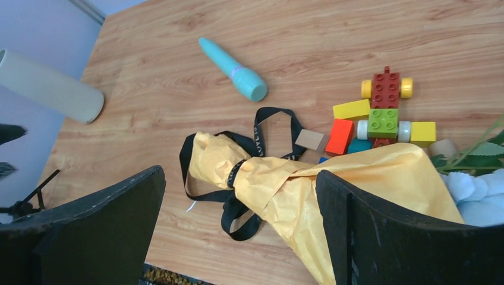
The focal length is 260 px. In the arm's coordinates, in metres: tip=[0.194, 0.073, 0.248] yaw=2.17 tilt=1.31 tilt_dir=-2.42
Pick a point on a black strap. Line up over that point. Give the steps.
Black strap: pixel (252, 145)
Going straight down, the gripper lands at: (306, 208)
Gap right in the picture ≈ -0.094 m
Gap up in the picture ≈ 0.116 m
Picture right, in the arm's axes = (cos(yaw), sin(yaw)) = (cos(2.17), sin(2.17)) = (-0.564, 0.826)
Picture up, in the arm's axes = (-sin(yaw), cos(yaw)) = (-0.826, -0.564)
Move = gap right × picture right + gap up × picture up = -0.094 × (-0.564, 0.826) + 0.116 × (-0.826, -0.564) = (-0.043, -0.143) m
Target = tip + move = (0.194, 0.073) + (-0.043, -0.143) = (0.151, -0.070) m
Distance to move = √((-0.043)² + (-0.143)²) = 0.149 m
Lined up to begin with (within 0.02 m)? 0.149 ≥ 0.02, so no
